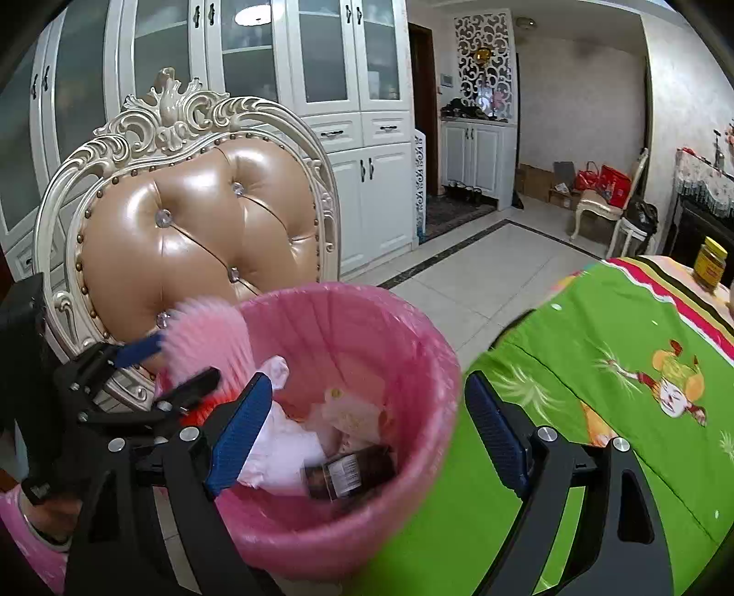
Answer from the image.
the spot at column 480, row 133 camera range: 2462 millimeters
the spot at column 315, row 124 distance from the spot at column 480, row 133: 2142 millimeters
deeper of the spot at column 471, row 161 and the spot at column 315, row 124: The spot at column 471, row 161
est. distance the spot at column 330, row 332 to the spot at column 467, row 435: 178 millimeters
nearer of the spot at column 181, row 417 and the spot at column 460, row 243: The spot at column 181, row 417
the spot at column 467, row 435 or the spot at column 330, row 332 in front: The spot at column 467, row 435
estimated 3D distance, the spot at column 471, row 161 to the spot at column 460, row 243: 1286 millimeters
